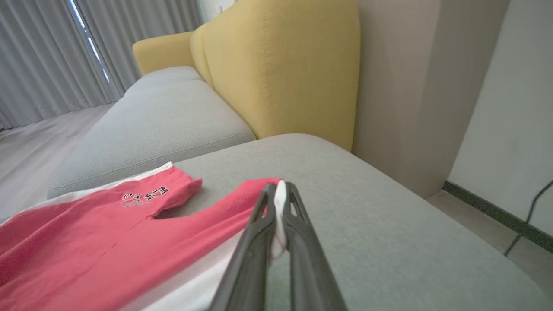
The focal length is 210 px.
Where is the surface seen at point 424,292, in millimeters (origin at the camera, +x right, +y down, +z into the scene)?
(127, 103, 177)

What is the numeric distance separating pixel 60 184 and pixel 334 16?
0.764 metres

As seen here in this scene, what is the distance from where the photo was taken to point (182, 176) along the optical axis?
33.0cm

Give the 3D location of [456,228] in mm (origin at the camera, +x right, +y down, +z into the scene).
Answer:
(199, 62, 230)

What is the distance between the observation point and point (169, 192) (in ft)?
0.974

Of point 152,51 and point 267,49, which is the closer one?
point 267,49

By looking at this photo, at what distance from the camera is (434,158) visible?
0.635 meters

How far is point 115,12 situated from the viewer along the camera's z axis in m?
2.565

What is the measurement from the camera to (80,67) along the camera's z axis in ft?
8.759

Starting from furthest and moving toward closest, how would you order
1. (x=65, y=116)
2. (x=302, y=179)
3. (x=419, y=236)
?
(x=65, y=116), (x=302, y=179), (x=419, y=236)

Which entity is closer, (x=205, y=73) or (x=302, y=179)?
(x=302, y=179)

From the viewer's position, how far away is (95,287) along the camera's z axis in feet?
0.575

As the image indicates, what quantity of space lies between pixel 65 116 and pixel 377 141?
3730 mm

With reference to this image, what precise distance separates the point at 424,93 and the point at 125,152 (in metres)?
0.750

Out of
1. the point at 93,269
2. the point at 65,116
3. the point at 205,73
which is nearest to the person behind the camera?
the point at 93,269

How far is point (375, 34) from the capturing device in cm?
54.5

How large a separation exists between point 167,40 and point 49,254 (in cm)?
268.5

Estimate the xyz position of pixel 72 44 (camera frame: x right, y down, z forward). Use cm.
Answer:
(-257.7, -162.2, 253.5)

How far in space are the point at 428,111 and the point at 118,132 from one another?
869 mm

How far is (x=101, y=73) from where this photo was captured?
2793mm

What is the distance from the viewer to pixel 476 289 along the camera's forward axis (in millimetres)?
174

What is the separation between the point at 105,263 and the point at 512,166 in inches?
34.18

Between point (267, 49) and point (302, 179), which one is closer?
point (302, 179)
